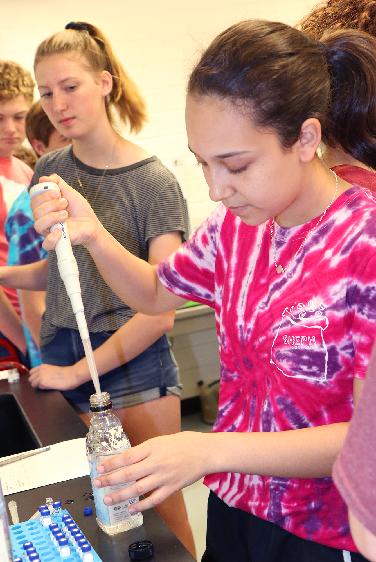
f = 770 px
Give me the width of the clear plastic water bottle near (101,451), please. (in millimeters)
59 millimeters
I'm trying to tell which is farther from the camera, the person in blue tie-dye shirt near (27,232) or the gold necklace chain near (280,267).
the person in blue tie-dye shirt
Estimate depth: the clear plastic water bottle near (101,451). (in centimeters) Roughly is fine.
101 centimeters
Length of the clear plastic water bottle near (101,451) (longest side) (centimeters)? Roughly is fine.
18 centimeters
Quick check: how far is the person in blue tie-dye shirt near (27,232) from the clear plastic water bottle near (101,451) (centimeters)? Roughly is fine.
121 centimeters
